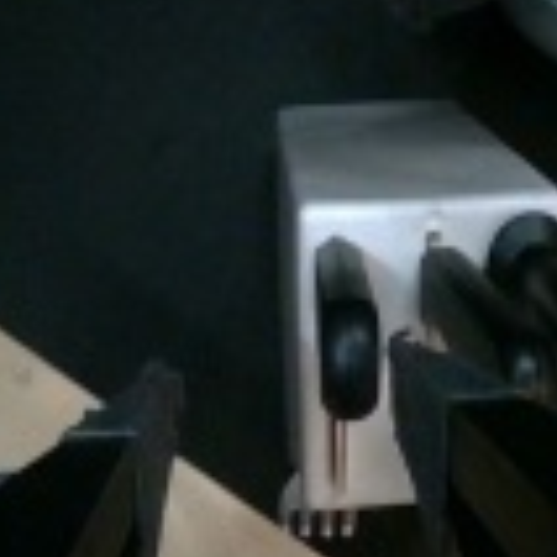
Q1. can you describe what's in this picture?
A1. a pale grey box with dark handle-like things sticking out of its front sits on a dark surface, with two dark gripper fingers in front and a light wood-coloured piece at the lower left.

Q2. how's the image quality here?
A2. it's dim and pretty blurry.

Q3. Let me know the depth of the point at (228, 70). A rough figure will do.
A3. about 0.37 metres

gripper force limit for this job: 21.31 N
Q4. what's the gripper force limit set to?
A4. it's set to 21.31 N.

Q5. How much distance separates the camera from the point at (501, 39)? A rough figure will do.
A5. about 0.37 metres

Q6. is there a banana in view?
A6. no, there isn't one.

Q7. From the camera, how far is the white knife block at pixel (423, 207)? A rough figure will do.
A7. about 0.22 metres

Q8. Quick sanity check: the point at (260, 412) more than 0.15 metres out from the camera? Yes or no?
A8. yes

